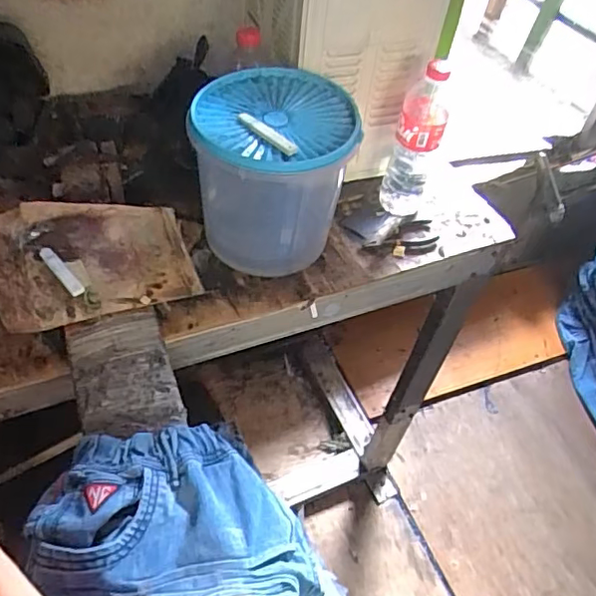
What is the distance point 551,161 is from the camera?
1792mm

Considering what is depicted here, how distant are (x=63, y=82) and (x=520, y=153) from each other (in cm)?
126.5

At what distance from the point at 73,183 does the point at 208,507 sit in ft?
1.58

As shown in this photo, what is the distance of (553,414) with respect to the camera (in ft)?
5.51

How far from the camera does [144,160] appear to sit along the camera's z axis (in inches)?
32.86

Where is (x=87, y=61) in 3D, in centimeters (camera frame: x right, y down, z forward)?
(-35.0, -39.3, 95.1)

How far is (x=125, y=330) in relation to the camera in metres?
0.60

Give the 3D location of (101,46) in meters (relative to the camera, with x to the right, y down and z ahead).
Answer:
(-0.319, -0.408, 0.929)

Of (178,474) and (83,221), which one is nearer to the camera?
(178,474)

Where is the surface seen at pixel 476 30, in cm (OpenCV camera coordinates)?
(63.4, -94.9, 203.2)

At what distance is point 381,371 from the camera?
164.9 centimetres

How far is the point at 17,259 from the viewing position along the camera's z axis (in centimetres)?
63.9

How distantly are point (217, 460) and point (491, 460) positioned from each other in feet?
3.94

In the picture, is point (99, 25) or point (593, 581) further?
point (593, 581)

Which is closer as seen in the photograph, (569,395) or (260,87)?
(260,87)

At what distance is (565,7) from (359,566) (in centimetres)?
182.4

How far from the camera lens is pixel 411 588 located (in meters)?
1.32

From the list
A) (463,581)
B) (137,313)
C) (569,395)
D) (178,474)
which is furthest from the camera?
(569,395)

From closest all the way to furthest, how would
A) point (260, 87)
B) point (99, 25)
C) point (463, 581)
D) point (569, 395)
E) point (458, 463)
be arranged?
point (260, 87) → point (99, 25) → point (463, 581) → point (458, 463) → point (569, 395)

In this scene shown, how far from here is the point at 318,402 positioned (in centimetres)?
152.0

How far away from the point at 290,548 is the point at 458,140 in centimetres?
130.3

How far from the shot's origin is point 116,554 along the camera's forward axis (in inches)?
17.38

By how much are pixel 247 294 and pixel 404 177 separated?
294mm
